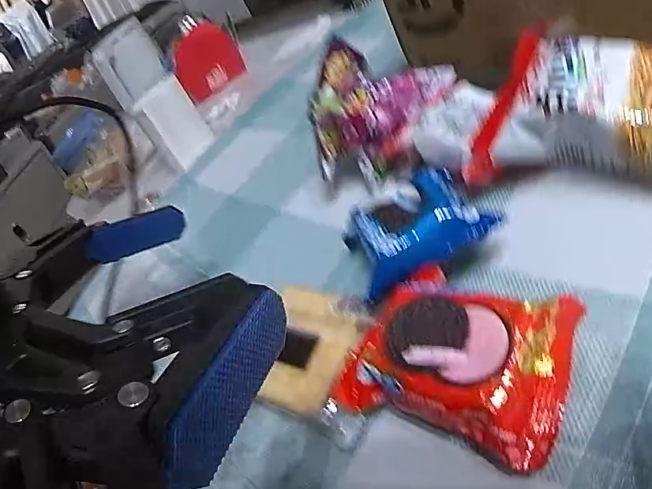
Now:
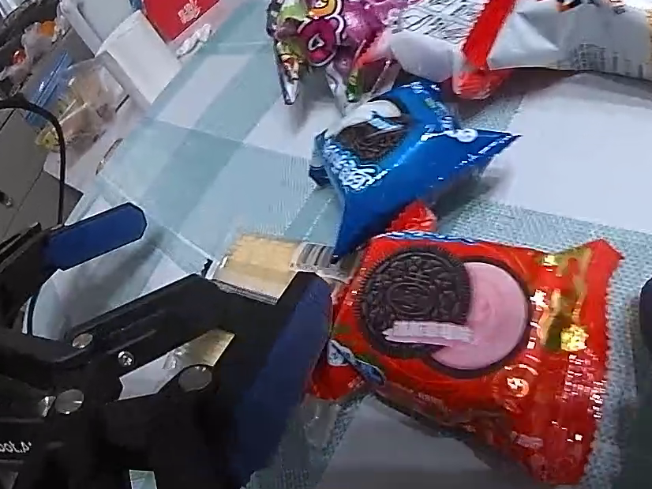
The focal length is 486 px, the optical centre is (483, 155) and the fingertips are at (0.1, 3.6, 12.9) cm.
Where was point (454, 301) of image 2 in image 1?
[456, 334]
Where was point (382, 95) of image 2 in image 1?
[405, 180]
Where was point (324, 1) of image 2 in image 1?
[357, 96]
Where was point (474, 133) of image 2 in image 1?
[477, 215]
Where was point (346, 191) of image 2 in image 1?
[377, 254]
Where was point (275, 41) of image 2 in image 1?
[315, 128]
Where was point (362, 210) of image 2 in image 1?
[390, 269]
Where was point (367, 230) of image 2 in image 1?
[393, 283]
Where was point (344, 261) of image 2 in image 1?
[374, 307]
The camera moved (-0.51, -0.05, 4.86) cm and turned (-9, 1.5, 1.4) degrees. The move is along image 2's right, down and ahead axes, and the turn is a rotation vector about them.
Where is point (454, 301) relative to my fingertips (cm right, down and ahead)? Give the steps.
Match in image 1: (456, 334)
Lens distortion: too large to triangulate
Depth by eye: about 11.3 cm
Right of the camera = (x - centre x) * depth / focal length = (454 - 483) * 11.3 / 486 = -0.7 cm
Down from the camera = (y - centre y) * depth / focal length = (301 - 155) * 11.3 / 486 = 3.4 cm
Offset = (right, down, depth) - fingertips = (-0.7, 3.4, 11.3) - (0.1, 3.6, 12.9) = (-0.8, -0.2, -1.6) cm
Is that point where the fingertips would close? yes
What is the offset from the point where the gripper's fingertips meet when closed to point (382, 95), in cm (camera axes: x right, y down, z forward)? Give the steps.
Match in image 1: (405, 180)
Lens distortion: too large to triangulate
Depth by eye: about 18.5 cm
Right of the camera = (x - centre x) * depth / focal length = (382 - 483) * 18.5 / 486 = -3.8 cm
Down from the camera = (y - centre y) * depth / focal length = (95 - 155) * 18.5 / 486 = -2.3 cm
Offset = (right, down, depth) - fingertips = (-3.8, -2.3, 18.5) - (0.1, 3.6, 12.9) = (-3.9, -5.9, 5.6) cm
Is that point where the fingertips would close? no
